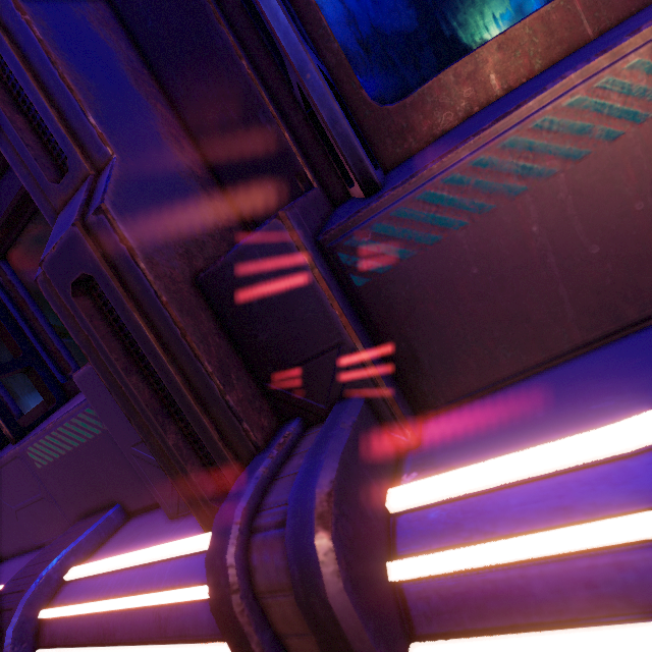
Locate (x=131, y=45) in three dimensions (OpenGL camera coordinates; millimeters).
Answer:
(-827, 1196, -1390)

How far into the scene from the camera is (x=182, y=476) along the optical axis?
102 cm

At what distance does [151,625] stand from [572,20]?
2.55m

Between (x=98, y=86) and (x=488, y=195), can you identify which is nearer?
(x=488, y=195)

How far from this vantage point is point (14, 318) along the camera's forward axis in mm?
2482

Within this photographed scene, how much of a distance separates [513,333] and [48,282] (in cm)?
139

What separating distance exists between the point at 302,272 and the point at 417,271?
33cm

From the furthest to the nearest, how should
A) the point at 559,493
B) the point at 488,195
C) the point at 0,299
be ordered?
the point at 0,299 > the point at 488,195 > the point at 559,493

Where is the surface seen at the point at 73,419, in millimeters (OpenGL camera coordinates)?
(-1300, -481, -1681)

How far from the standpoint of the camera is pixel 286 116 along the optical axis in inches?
55.7

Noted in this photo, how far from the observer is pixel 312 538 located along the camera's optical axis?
0.56 meters

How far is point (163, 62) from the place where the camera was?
1.40 metres

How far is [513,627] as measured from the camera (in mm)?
538

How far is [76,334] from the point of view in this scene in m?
1.02

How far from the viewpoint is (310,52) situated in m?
1.05

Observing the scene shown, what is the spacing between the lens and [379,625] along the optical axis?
560mm

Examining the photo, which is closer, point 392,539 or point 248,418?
point 392,539

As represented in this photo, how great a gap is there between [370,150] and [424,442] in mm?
1120

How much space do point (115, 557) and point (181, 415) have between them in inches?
32.7

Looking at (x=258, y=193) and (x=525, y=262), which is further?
(x=258, y=193)

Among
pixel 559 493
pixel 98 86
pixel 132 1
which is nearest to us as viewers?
pixel 559 493

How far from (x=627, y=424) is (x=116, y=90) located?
1713 millimetres

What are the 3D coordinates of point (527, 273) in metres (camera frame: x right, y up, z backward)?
(0.55, 0.14, -0.89)
